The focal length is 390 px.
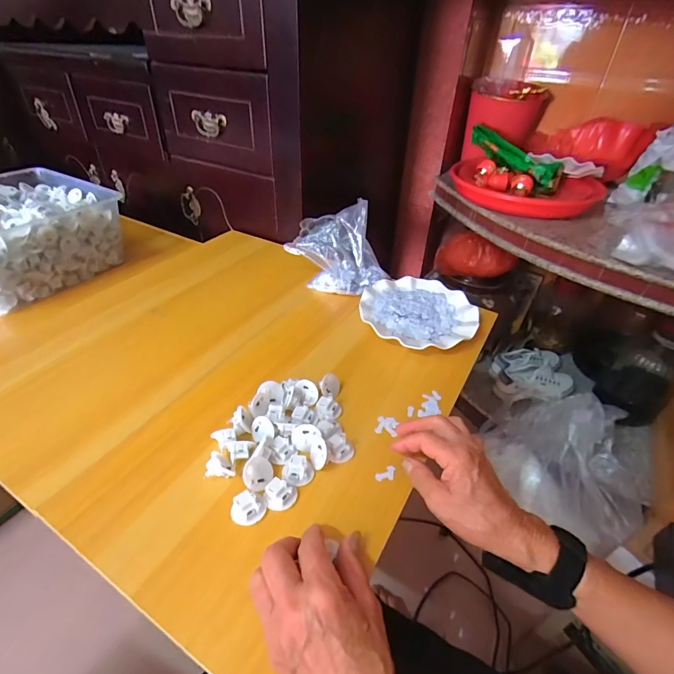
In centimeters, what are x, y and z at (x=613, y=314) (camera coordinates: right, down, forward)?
(82.2, -6.6, 116.2)

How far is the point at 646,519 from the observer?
90.3cm

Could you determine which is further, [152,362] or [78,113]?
[78,113]

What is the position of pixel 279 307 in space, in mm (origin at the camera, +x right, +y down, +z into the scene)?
(-94, -49, 639)

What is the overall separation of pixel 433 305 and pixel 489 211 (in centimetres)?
41.1

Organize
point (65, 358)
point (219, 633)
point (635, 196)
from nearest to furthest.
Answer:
1. point (219, 633)
2. point (65, 358)
3. point (635, 196)

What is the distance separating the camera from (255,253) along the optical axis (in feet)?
2.50

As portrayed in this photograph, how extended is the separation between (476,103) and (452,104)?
0.07 m

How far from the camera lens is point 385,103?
1.01 metres

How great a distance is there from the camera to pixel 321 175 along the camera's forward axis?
1137 mm

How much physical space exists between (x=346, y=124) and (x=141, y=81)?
0.51 meters

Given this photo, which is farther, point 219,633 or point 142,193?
point 142,193

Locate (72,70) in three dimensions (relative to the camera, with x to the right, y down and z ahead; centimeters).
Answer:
(-63.7, -64.4, 94.5)

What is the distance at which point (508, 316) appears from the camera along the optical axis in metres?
1.34

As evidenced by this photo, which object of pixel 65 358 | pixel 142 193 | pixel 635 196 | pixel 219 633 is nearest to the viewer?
pixel 219 633

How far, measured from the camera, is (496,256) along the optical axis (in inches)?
41.98

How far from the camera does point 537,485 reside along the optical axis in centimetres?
93.4

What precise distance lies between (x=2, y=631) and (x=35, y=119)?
4.170ft

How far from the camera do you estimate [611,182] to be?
40.78 inches

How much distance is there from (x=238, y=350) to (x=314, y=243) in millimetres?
228

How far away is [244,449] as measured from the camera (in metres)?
0.41

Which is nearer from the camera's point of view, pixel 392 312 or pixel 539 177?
pixel 392 312

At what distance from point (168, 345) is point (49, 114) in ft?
3.27
